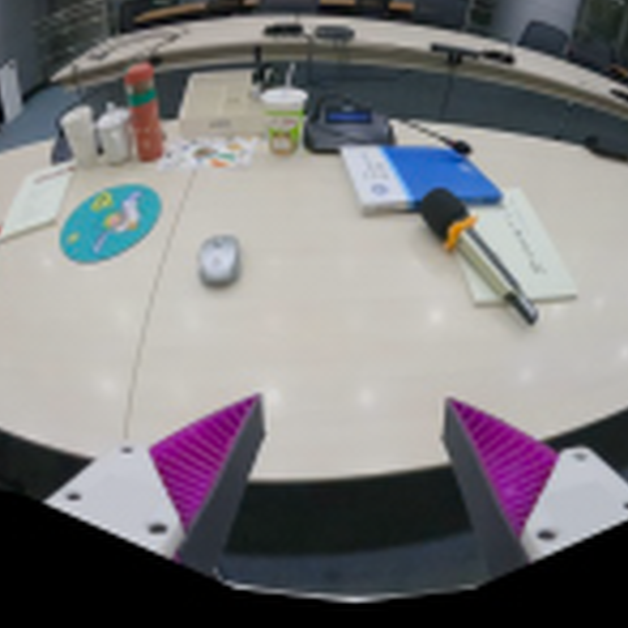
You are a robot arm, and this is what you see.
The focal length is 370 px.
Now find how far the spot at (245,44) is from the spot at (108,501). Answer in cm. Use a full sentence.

As the crow flies, the spot at (108,501) to the spot at (245,44) is 195.7 cm.

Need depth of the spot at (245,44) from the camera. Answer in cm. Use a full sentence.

The distance from the camera to the spot at (245,44) is 146.4 cm.

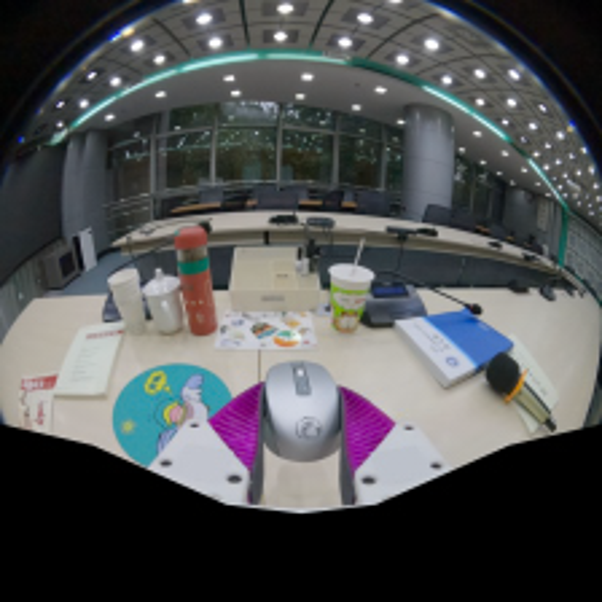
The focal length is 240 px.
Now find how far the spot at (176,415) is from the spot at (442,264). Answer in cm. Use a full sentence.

As the crow flies, the spot at (442,264) to the spot at (176,415) is 326.9 cm.

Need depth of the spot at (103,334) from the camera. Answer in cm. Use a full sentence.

The distance from the camera to the spot at (103,334) is 41.6 cm.

